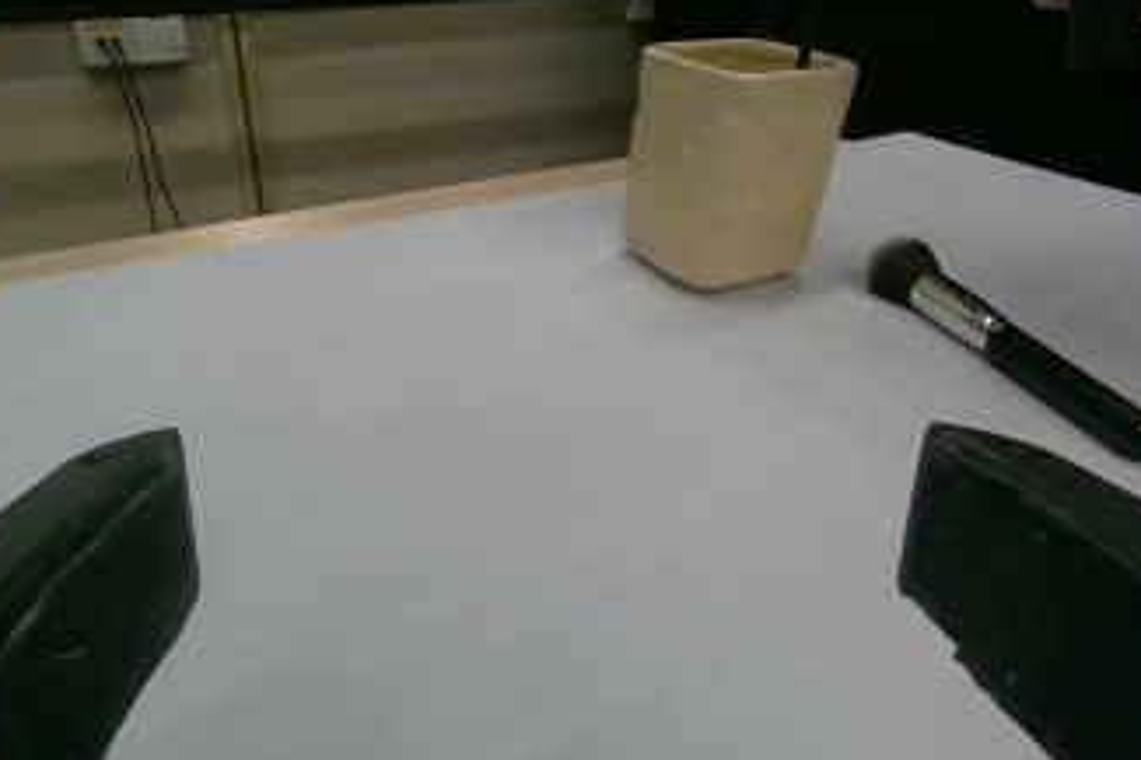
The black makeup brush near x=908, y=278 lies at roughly 37.7 centimeters from the camera.
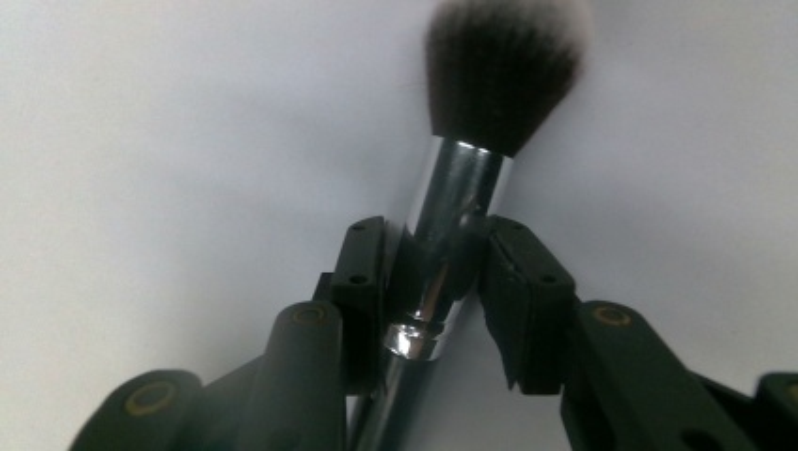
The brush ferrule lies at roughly 7.8 centimeters from the camera.
